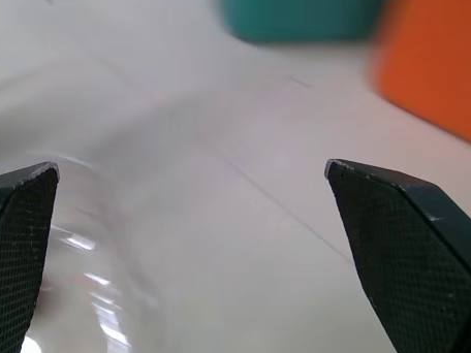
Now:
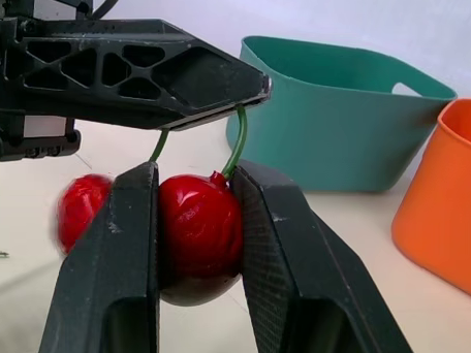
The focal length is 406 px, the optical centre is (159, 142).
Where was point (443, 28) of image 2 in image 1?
out of view
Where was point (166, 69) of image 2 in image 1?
moved
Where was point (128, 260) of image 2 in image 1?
on the gripper
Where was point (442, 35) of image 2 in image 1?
out of view
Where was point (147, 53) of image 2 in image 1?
moved
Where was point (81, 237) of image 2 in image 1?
on the gripper
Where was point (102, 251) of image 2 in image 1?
on the gripper
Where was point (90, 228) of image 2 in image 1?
on the gripper
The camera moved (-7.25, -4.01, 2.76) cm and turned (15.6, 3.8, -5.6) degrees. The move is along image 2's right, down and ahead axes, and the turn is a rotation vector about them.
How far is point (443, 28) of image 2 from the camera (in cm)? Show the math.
Match in image 1: out of view, so can't triangulate
Depth by eye ~ 60.4 cm
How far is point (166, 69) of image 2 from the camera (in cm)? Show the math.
Match in image 1: it moved, so can't triangulate
Depth by eye ~ 9.4 cm
